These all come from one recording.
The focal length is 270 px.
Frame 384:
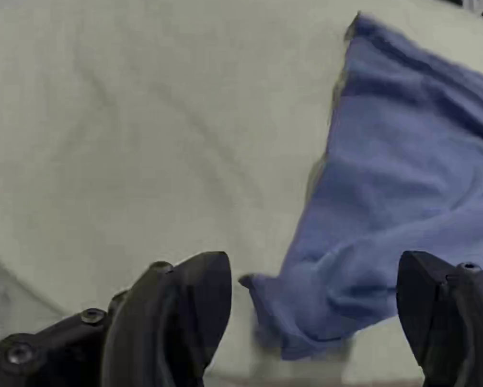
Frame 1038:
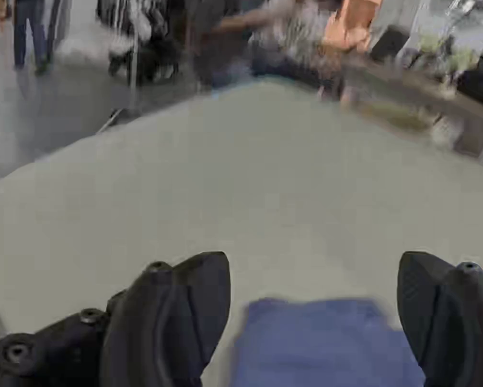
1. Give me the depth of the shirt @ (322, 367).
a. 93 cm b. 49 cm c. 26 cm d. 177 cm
c. 26 cm
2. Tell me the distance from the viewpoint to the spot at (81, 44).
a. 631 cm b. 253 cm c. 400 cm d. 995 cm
b. 253 cm
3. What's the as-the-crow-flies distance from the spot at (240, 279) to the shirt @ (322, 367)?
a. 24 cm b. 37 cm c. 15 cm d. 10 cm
c. 15 cm
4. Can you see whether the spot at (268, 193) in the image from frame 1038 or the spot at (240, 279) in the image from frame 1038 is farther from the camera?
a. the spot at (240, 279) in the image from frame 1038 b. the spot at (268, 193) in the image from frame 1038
b. the spot at (268, 193) in the image from frame 1038
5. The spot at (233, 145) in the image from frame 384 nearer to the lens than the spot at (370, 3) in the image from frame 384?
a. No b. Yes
b. Yes
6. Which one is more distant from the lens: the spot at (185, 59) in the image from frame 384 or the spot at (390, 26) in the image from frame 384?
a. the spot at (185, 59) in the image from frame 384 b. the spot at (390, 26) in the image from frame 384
b. the spot at (390, 26) in the image from frame 384
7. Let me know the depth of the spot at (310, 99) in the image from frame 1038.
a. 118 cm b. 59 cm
a. 118 cm
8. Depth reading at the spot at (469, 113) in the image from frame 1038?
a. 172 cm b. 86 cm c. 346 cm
b. 86 cm
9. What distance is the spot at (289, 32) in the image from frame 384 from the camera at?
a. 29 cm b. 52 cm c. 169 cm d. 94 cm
a. 29 cm
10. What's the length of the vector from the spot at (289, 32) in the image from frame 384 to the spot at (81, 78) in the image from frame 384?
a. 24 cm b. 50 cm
a. 24 cm
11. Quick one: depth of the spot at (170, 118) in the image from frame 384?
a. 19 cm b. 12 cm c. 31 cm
a. 19 cm
